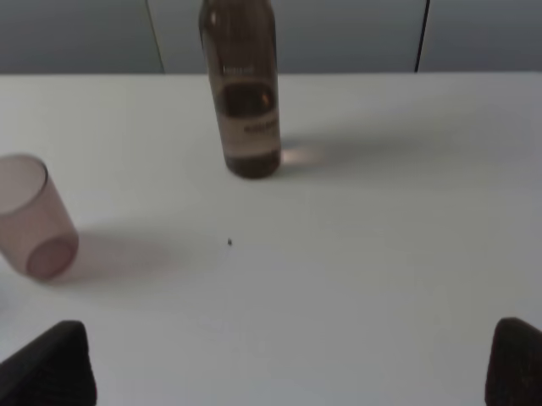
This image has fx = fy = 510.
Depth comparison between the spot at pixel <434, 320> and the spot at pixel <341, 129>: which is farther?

The spot at pixel <341, 129>.

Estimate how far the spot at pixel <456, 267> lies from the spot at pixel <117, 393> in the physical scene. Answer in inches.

~11.6in.

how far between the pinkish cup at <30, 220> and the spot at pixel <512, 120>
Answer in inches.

~19.2in.

